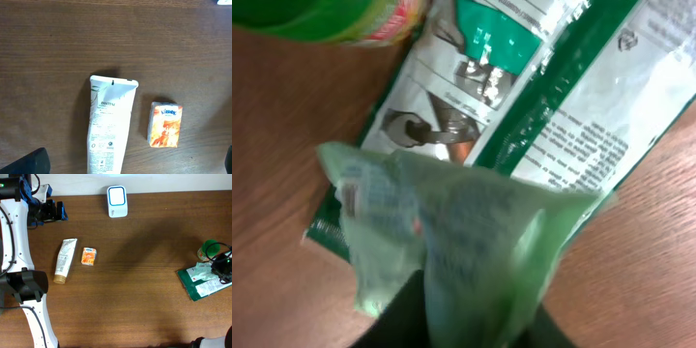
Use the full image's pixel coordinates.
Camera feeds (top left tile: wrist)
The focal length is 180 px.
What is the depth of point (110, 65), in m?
0.288
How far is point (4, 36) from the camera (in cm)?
24.5
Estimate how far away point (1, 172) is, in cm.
6.7
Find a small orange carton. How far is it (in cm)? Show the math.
Pixel: (165, 124)
Endpoints: (161, 147), (167, 103)
Size in pixels = √((167 - 161)² + (147 - 103)²) = 44 px
Physical size ≈ 7.7 cm
Distance = focal length × physical size / size in pixels = 180 × 7.7 / 44 = 31.5 cm
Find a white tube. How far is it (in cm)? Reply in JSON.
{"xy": [108, 131], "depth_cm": 27.2}
